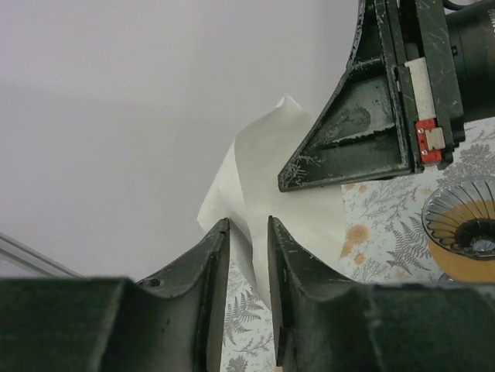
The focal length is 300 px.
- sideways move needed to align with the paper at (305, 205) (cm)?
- right: 3.7 centimeters
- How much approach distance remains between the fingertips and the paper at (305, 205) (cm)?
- about 3.7 centimeters
